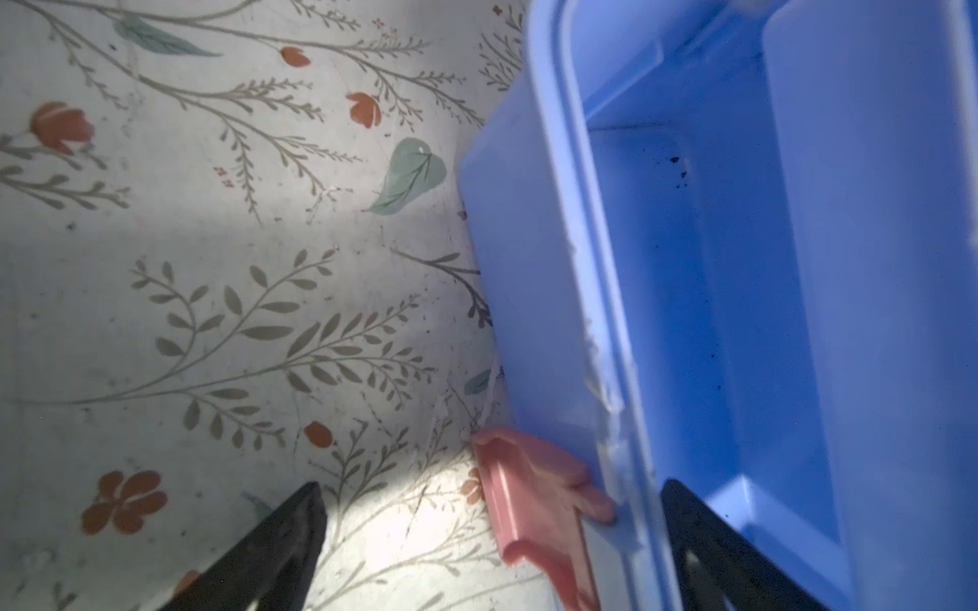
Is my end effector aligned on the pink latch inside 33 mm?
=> yes
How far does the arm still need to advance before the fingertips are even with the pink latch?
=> approximately 17 mm
